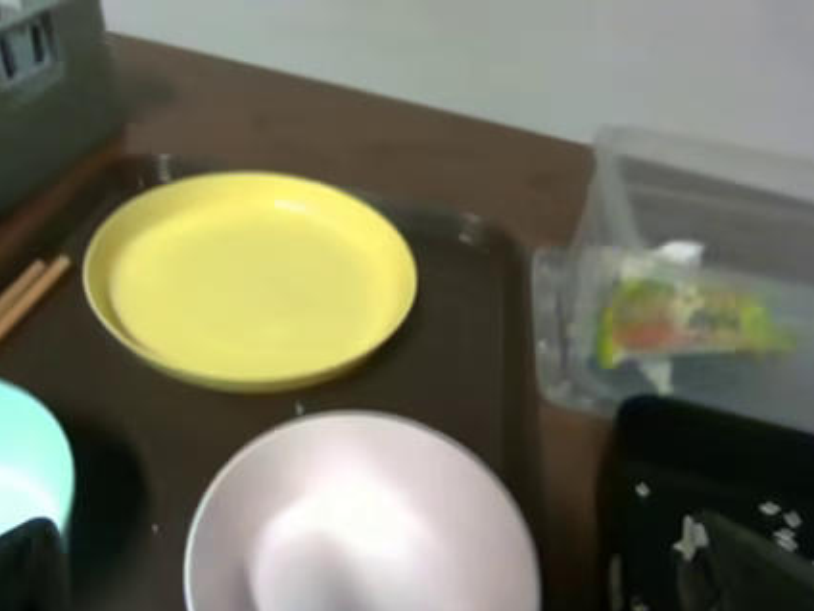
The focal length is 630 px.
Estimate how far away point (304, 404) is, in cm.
31.2
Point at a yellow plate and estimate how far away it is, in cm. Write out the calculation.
Pixel: (254, 271)
Opposite edges: (85, 282), (415, 282)
Size in the image = 415 - 85 = 330 px
Real size ≈ 18.2 cm
Depth = focal length * real size / size in the image = 630 * 18.2 / 330 = 34.7 cm
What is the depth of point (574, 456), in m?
0.313
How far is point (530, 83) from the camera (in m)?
0.548
